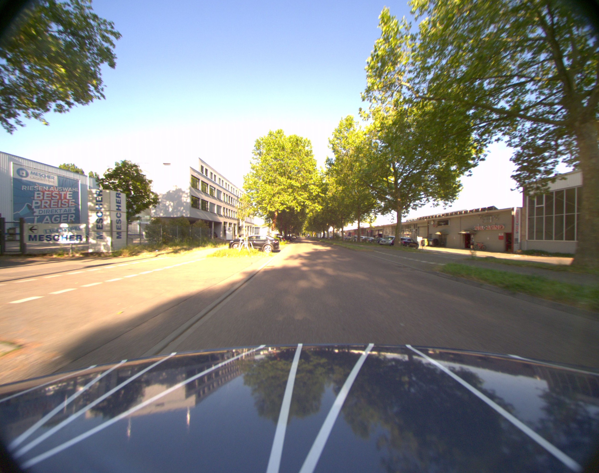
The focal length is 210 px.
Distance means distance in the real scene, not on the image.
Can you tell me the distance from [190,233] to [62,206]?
29964mm

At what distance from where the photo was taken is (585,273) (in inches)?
236

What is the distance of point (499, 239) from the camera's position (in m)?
26.6

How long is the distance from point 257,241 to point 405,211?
2143cm

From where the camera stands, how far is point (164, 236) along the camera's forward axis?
19.6 metres

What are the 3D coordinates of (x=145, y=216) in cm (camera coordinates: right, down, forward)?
(-2613, -378, 3544)

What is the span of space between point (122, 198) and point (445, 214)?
4310 cm

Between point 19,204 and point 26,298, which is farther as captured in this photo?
point 19,204

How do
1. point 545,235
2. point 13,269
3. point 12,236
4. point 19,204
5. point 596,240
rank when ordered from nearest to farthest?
point 596,240 → point 13,269 → point 12,236 → point 545,235 → point 19,204

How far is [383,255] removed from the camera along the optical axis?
530 inches

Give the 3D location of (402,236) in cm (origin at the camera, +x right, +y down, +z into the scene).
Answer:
(1261, -30, 2596)

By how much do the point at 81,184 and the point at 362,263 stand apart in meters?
52.8

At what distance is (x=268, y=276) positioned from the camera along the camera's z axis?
9.03 metres

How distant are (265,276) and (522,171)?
1489 centimetres

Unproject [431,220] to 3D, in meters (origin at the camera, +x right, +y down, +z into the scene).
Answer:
(25.06, -3.59, 40.44)

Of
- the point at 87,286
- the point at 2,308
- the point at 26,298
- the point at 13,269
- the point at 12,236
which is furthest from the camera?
the point at 12,236

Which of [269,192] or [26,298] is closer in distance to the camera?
[26,298]

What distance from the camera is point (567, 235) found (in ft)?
64.8

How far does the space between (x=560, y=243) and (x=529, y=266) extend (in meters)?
21.4

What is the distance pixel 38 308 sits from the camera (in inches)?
184

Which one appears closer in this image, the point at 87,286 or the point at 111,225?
the point at 87,286

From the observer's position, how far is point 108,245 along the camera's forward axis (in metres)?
14.2

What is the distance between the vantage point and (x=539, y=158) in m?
12.0
